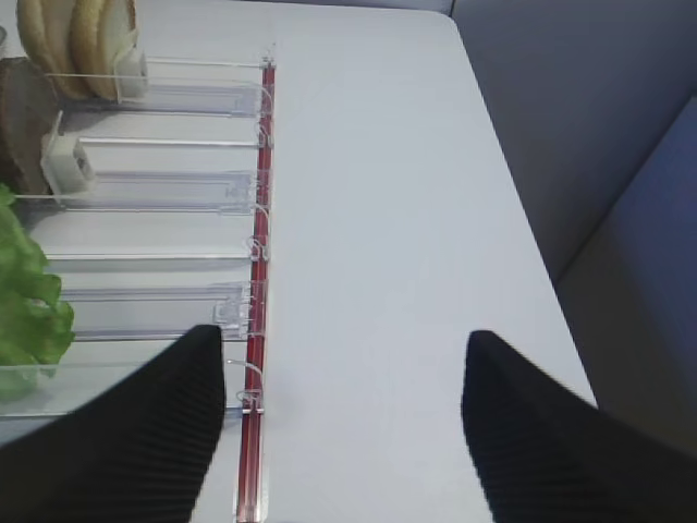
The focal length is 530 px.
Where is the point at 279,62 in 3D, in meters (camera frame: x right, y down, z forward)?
(-0.069, -0.174, 0.509)

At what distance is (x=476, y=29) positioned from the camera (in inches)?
24.62

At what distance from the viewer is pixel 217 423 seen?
0.115m

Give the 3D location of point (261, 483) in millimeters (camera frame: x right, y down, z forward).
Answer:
(-45, 120, 270)

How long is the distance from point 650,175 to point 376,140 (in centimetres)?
46.8

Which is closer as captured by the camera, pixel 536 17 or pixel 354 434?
pixel 354 434

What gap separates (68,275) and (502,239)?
0.296 m

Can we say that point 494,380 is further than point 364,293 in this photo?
No

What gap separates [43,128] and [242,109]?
0.160 m

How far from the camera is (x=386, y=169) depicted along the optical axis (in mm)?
427

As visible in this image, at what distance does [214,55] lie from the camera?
1.662 feet

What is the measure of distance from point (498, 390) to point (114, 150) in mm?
390

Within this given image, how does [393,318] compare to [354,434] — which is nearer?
[354,434]

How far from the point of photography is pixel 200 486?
10.8cm

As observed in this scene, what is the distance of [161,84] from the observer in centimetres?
47.0

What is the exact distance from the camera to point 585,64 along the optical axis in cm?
66.3

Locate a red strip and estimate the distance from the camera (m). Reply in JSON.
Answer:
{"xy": [259, 274], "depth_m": 0.351}

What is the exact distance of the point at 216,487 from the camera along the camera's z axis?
26.8 centimetres
